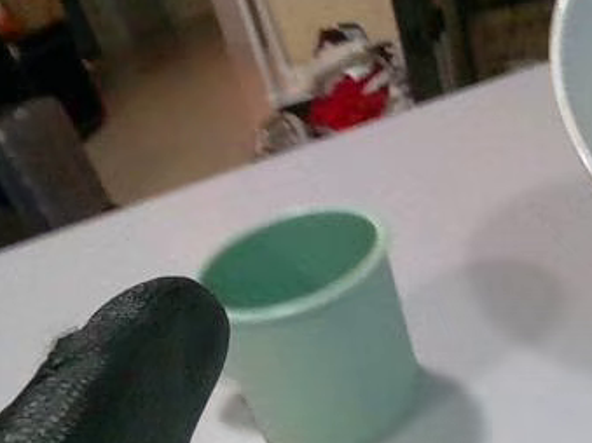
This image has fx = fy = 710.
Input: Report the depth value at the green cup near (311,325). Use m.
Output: I'd say 0.259 meters.
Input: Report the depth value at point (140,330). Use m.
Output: I'd say 0.081 meters.
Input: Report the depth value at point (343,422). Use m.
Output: I'd say 0.283 meters.
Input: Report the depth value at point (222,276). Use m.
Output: I'd say 0.321 meters.
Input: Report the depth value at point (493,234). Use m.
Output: I'd say 0.401 meters.
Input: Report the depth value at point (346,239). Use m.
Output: I'd say 0.316 meters.
